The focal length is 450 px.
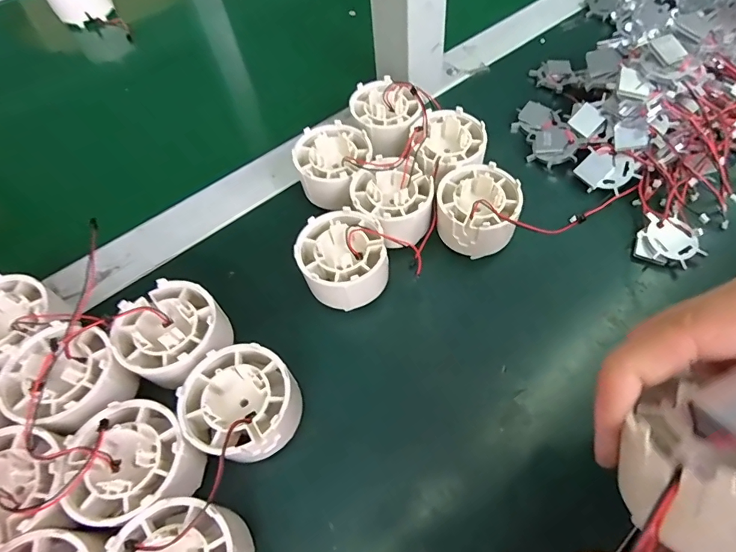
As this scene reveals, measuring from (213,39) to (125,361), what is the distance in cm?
63.2

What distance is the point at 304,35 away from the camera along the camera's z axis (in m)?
1.036

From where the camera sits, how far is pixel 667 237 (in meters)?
0.275

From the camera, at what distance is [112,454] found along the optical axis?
0.224 m

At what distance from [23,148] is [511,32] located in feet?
2.659

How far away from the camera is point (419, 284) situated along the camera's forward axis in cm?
30.8

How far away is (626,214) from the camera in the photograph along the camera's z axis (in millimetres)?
303

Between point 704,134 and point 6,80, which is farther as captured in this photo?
point 6,80

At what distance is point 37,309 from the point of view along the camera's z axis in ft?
0.850

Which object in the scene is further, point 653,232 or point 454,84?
point 454,84

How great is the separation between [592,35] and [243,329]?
0.427 m

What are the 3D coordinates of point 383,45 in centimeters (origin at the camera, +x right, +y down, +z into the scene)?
(1.4, -18.0, 35.2)

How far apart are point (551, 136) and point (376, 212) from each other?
157mm

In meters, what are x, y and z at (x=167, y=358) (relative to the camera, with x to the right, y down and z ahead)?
(-0.100, 0.042, 0.241)

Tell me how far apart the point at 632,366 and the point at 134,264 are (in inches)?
11.62

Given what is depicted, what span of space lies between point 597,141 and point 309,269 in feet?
0.765

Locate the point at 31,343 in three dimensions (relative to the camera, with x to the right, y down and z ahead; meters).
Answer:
(-0.171, 0.034, 0.253)

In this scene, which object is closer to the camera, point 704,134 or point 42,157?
point 704,134

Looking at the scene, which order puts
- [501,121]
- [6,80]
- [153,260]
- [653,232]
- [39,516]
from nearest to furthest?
[39,516] → [653,232] → [153,260] → [501,121] → [6,80]

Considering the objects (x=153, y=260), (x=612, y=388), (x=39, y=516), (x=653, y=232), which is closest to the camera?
(x=612, y=388)

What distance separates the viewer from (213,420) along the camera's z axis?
0.220 m

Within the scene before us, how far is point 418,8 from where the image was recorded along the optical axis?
308 millimetres

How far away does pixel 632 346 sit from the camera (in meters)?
0.134
